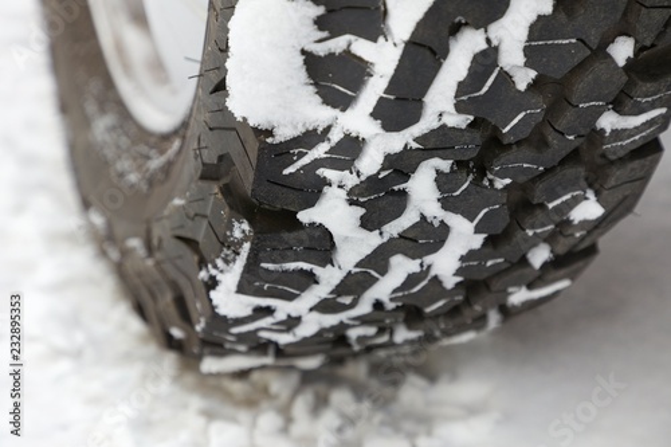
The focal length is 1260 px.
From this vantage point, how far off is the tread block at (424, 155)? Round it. About 64cm from the camera.
